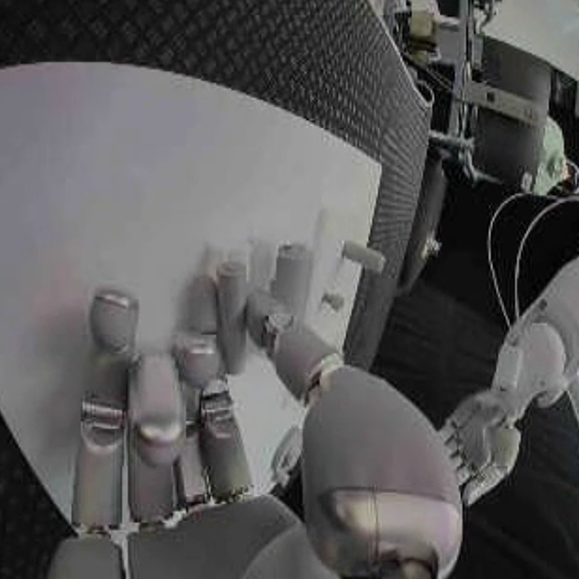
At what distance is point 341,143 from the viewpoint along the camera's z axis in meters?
0.214

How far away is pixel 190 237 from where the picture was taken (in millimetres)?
119

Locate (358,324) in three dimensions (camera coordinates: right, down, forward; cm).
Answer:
(12.6, 4.8, 45.4)

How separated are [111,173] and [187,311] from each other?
68 mm

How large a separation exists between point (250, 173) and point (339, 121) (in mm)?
117

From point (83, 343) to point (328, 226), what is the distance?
0.199 m

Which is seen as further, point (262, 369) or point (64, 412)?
point (262, 369)

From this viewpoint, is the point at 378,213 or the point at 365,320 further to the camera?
the point at 365,320

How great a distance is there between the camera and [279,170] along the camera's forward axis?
15.9 cm

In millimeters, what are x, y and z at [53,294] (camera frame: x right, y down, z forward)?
(-88, -3, 68)

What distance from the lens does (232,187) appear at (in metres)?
0.132

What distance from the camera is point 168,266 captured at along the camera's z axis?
0.112 m

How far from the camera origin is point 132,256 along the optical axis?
0.313 feet

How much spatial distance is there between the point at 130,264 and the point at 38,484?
0.345 ft

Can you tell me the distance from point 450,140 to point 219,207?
3.936 feet

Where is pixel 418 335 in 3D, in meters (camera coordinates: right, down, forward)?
(0.952, 0.237, 1.726)

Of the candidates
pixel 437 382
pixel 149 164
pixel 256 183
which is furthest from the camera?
pixel 437 382

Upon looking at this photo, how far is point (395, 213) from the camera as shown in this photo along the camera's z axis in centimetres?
45.9

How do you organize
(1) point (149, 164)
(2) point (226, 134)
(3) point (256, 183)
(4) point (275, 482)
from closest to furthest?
(1) point (149, 164)
(2) point (226, 134)
(3) point (256, 183)
(4) point (275, 482)

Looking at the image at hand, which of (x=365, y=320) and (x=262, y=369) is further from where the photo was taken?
(x=365, y=320)

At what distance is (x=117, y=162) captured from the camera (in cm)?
8.1

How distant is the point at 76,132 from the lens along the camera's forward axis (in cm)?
6.5

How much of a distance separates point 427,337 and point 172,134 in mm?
1995
